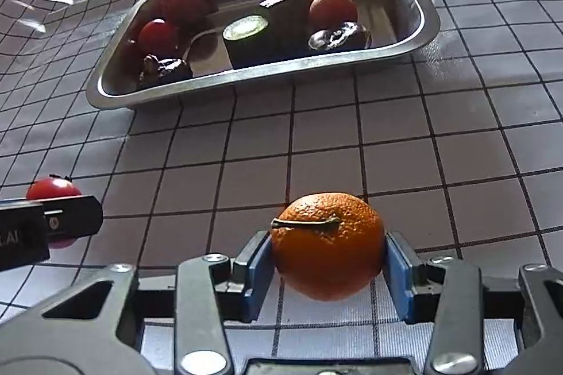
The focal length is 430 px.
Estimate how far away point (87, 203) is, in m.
0.160
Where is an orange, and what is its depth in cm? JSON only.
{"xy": [328, 245], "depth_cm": 12.1}
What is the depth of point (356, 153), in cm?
24.0
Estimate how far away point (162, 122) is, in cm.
28.6
